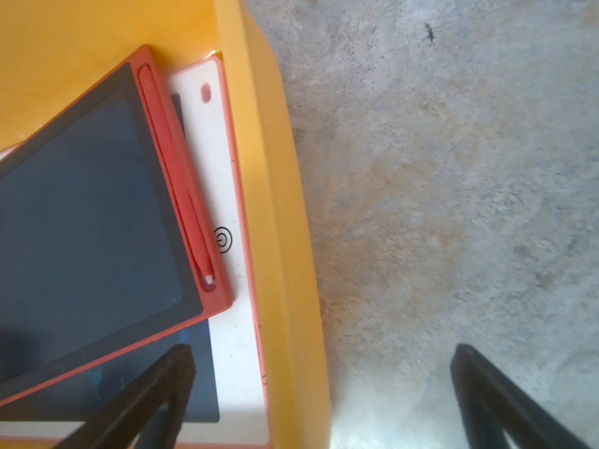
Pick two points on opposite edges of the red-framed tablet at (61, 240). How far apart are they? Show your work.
Physical size ≈ 14.2 cm
Opposite edges: (21, 144), (111, 358)
Size in the image = sqrt((111 - 21)^2 + (358 - 144)^2) = 232 px
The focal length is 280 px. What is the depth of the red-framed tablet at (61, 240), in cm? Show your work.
Distance from the camera = focal length * physical size / size in the image = 280 * 14.2 / 232 = 17.1 cm
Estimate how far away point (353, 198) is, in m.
0.134
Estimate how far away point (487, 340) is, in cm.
12.0
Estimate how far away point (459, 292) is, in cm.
12.3
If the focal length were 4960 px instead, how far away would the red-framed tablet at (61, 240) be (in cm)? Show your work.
Distance from the camera = focal length * physical size / size in the image = 4960 * 14.2 / 232 = 303.6 cm
